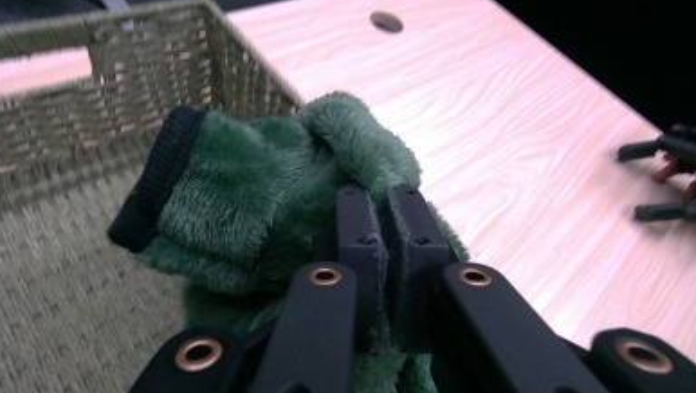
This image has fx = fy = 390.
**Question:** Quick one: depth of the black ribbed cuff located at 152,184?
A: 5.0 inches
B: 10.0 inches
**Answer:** A

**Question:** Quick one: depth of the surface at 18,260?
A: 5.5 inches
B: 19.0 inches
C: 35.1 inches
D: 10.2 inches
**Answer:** D

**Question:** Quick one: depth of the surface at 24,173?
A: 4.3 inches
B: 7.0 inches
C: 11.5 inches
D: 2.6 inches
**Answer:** C

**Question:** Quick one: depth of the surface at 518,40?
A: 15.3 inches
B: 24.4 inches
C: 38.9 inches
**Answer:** B

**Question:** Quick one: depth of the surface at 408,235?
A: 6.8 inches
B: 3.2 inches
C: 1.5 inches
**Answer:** B

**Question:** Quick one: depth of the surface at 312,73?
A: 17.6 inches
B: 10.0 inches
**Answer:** A

